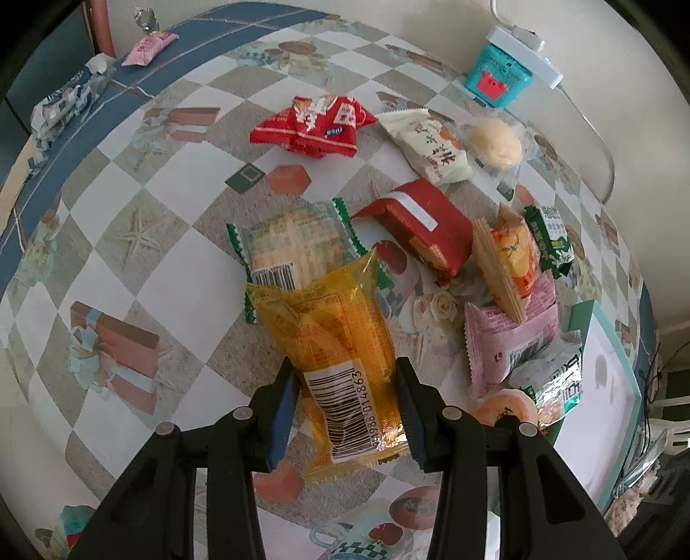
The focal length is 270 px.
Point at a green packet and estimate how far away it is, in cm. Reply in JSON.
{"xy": [296, 247], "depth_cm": 14.1}
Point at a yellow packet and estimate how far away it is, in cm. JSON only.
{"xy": [329, 327], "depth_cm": 10.2}
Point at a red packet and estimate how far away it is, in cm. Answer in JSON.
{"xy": [420, 216], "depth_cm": 15.7}
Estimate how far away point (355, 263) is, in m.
0.119
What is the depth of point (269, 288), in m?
0.111
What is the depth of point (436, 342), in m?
0.168
